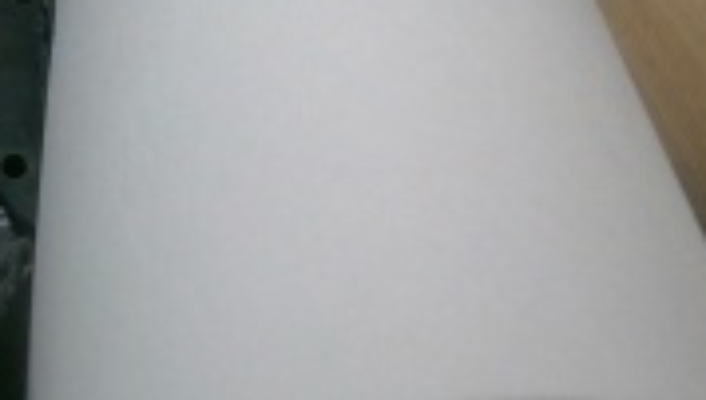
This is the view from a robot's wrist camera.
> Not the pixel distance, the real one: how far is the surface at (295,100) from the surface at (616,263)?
2.6 centimetres.
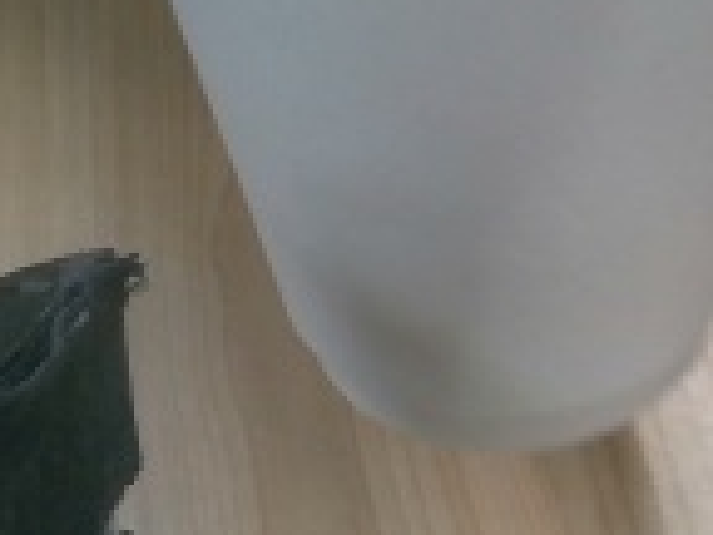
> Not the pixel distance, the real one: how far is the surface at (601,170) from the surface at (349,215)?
2.8 centimetres.
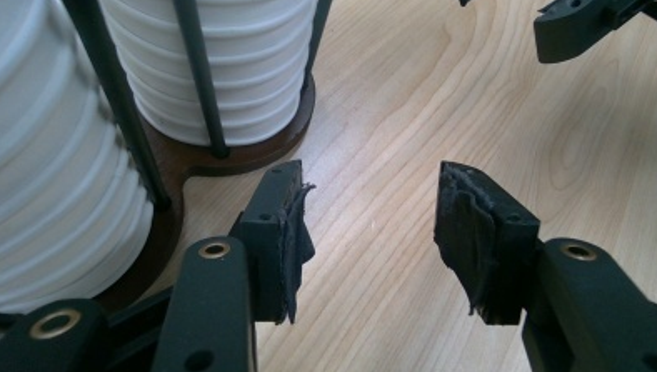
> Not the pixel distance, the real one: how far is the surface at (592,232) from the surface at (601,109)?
11.5 centimetres.
